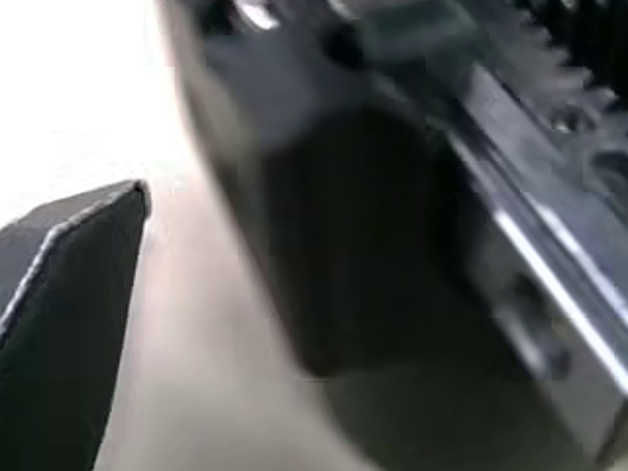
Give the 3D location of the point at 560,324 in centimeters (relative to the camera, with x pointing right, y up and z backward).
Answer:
(1.6, -0.6, -5.1)

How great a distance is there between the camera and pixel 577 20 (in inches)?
2.45

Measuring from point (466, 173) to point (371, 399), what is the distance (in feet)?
0.143

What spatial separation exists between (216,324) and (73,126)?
55 mm

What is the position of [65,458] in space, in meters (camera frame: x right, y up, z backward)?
(-0.023, -0.020, -0.075)

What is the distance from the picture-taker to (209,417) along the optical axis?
104mm

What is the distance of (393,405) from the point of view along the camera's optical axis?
8.7 cm

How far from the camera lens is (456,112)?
0.174 feet

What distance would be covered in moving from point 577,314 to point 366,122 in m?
0.019

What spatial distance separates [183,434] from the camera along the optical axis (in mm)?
102

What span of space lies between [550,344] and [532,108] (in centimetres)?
1.6

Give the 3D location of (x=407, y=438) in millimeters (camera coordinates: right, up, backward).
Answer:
(11, -23, -91)

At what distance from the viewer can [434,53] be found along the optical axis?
2.13 inches

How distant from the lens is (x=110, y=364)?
86mm

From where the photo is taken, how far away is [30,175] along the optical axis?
137mm

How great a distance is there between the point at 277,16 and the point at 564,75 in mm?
22

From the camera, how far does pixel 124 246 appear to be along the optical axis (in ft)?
0.298
